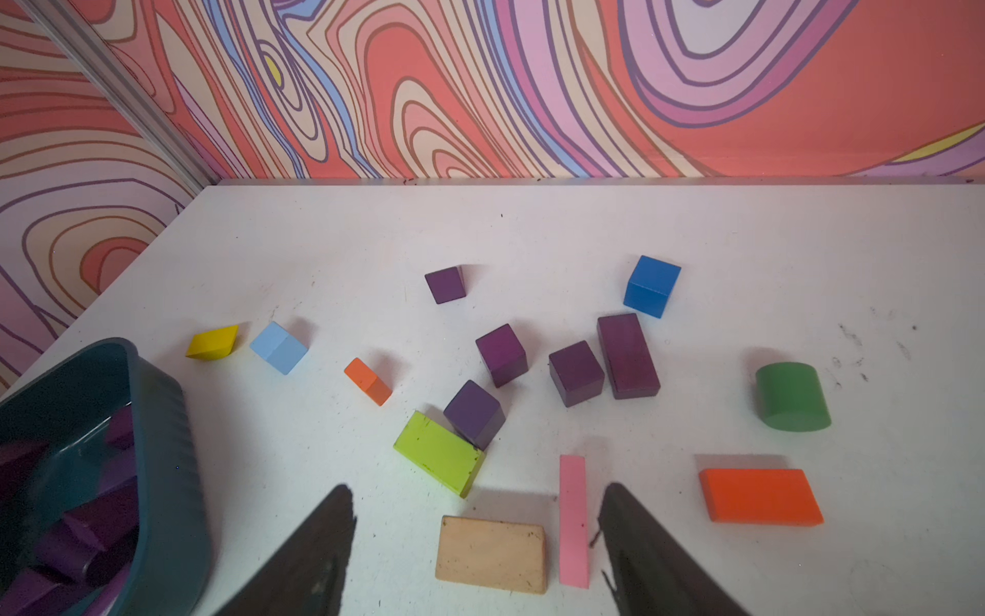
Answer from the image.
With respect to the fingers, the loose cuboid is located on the right.
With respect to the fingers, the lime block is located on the left.
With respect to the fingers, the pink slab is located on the right.
